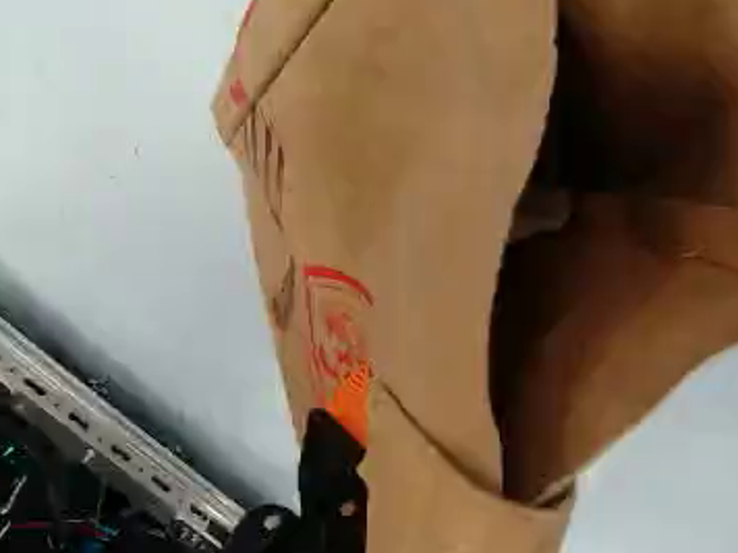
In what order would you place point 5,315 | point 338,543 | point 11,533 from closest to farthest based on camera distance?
point 338,543
point 11,533
point 5,315

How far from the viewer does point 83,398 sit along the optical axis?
1.571 feet

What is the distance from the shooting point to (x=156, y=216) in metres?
0.480

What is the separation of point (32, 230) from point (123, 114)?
150 millimetres

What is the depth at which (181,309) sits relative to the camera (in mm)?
507

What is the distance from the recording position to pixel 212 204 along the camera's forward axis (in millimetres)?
475

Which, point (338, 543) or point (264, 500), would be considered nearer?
point (338, 543)

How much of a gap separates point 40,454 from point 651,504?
2.133 feet

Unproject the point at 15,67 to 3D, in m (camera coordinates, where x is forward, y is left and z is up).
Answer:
(0.447, 0.306, 0.181)

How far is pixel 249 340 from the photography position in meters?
0.514

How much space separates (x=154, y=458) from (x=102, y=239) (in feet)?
0.730

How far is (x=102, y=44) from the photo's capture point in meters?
0.440

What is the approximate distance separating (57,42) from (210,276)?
0.233m

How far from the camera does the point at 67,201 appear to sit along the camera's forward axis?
48.0cm

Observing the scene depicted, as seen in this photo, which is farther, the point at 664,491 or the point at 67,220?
the point at 664,491

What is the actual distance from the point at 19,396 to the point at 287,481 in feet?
0.928

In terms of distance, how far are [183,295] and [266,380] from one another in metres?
0.122

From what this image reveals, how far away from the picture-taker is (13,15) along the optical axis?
43.6 cm

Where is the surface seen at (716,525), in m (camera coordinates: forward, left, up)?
(0.563, -0.413, -0.296)

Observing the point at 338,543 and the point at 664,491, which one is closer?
the point at 338,543

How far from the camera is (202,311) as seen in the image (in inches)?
19.94

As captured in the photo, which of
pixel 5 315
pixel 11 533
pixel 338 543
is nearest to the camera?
pixel 338 543

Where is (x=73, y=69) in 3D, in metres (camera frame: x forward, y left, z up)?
(0.446, 0.254, 0.178)
